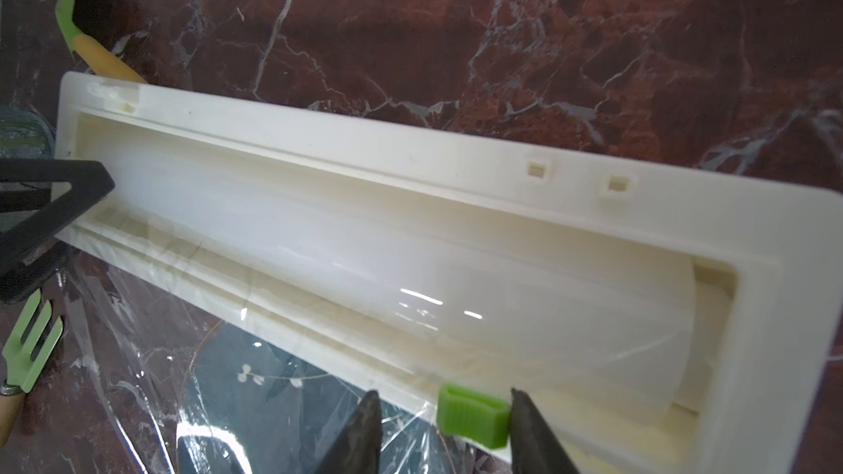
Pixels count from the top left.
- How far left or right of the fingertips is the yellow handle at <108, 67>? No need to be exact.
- Left by 27 centimetres
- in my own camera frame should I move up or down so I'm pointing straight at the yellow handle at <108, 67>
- Up
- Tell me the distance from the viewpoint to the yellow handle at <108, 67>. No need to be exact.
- 25 centimetres
